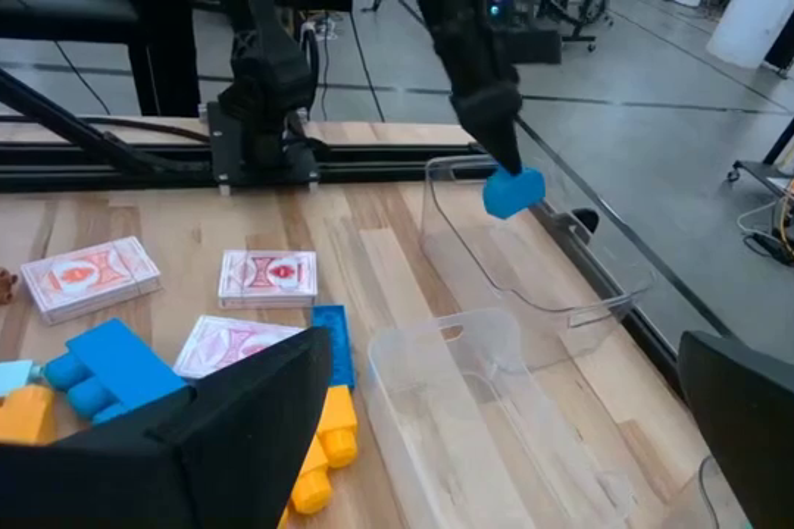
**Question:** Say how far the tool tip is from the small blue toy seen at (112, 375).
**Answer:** 38 centimetres

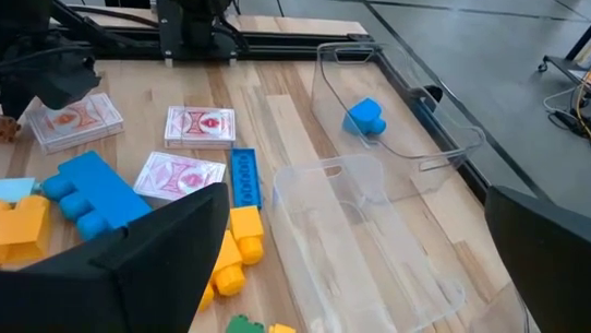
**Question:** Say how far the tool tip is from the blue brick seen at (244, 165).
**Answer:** 38 centimetres

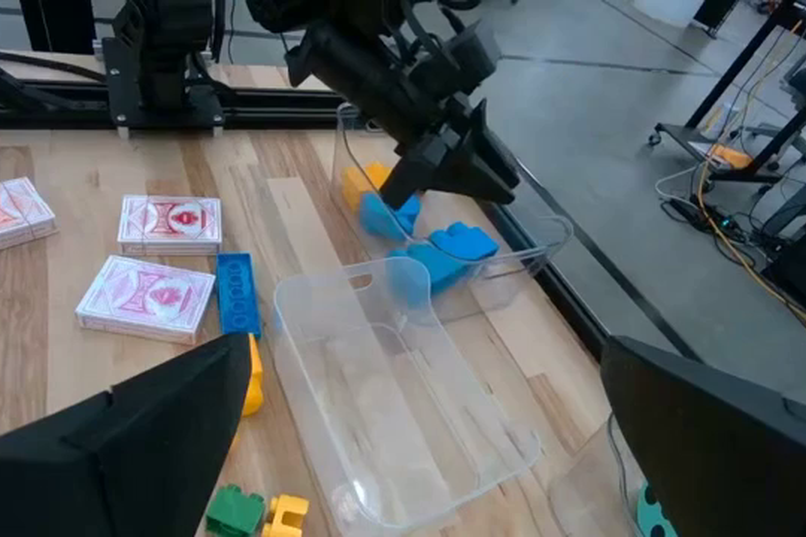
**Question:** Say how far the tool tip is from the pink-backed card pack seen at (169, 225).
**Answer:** 42 centimetres

